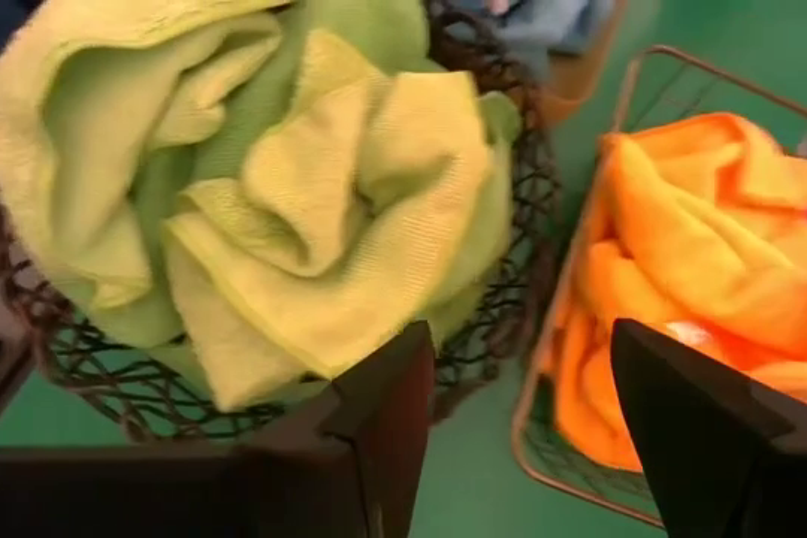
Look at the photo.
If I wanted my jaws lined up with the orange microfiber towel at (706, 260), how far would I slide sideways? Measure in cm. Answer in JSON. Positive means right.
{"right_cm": 13.9}
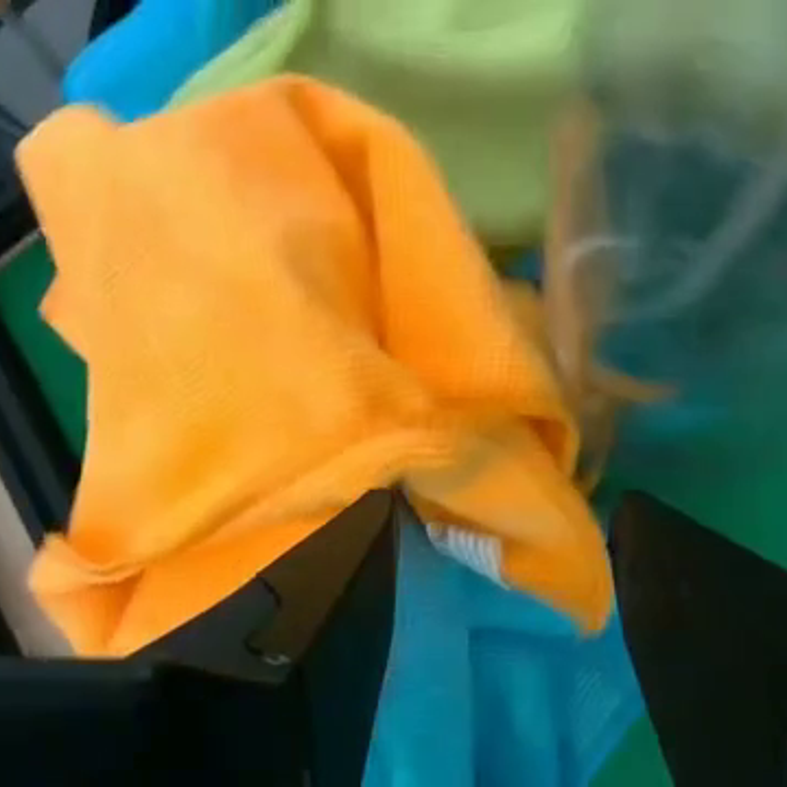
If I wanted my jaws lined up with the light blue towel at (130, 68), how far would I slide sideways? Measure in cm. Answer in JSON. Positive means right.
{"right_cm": -11.8}
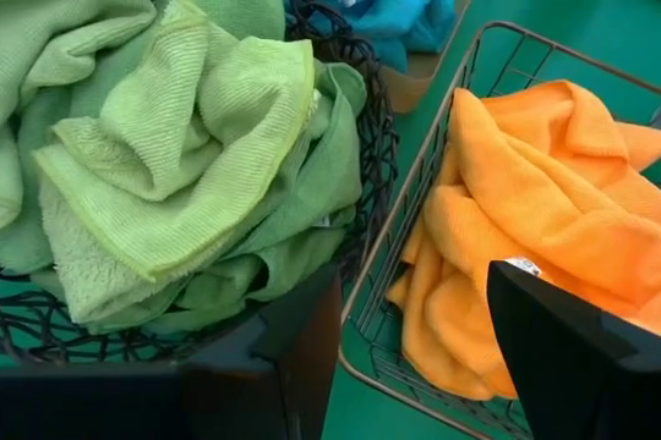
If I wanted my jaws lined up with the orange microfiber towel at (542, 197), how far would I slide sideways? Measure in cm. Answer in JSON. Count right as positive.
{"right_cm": 10.9}
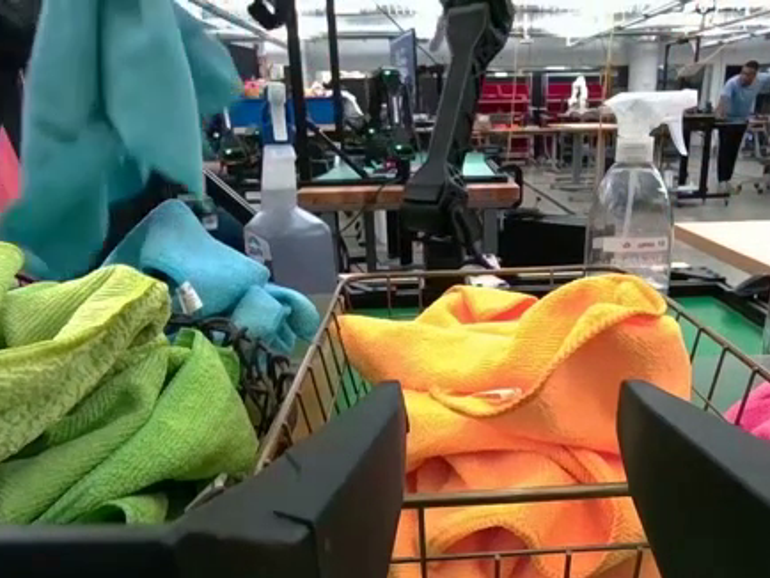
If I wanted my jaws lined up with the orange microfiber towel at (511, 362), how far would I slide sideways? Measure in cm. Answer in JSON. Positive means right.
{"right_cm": 1.9}
